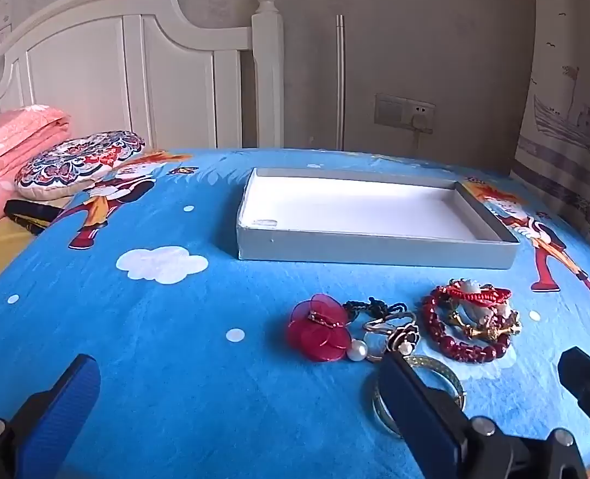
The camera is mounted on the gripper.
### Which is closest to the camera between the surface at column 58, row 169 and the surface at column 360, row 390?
surface at column 360, row 390

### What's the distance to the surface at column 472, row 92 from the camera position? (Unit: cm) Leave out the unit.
81

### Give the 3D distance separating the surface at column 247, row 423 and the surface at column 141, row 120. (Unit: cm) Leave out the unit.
109

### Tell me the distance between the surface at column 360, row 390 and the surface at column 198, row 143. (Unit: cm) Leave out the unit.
97

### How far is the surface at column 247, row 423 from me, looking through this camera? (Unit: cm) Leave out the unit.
17

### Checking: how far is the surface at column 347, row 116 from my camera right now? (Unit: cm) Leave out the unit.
93

